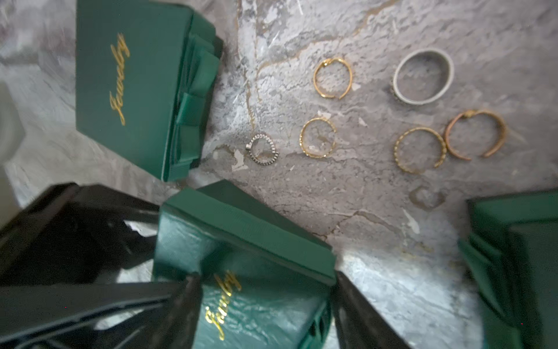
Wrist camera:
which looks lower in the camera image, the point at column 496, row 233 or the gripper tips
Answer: the gripper tips
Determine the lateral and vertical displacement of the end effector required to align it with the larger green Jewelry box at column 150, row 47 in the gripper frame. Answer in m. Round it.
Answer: 0.06 m left, 0.10 m up
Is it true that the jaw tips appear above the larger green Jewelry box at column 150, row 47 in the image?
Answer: no
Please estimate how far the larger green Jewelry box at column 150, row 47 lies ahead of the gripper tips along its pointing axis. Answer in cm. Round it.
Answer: 5 cm
